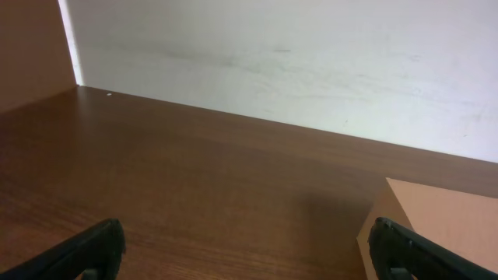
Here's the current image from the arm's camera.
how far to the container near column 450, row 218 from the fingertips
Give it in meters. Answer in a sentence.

I estimate 0.247 m.

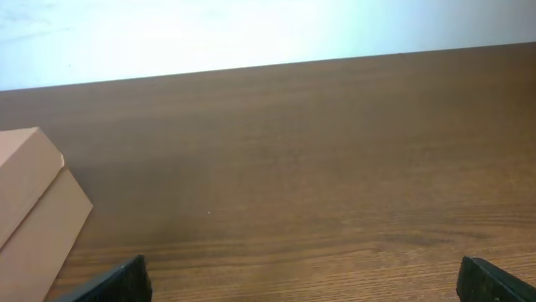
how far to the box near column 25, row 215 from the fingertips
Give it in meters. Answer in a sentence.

I estimate 0.262 m.

